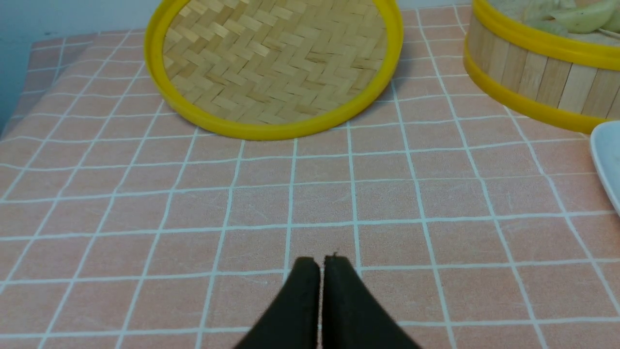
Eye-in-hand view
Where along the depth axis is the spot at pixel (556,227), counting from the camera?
About 11.7 in
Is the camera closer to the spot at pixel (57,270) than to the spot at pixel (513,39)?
Yes
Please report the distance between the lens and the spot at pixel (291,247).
About 11.9 in
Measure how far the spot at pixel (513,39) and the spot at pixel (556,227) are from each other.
About 6.5 in
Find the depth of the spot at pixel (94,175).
About 14.8 in
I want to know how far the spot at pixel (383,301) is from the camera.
About 10.5 in
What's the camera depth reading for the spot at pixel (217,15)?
About 19.5 in
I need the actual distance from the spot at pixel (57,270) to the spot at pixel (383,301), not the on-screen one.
About 8.7 in
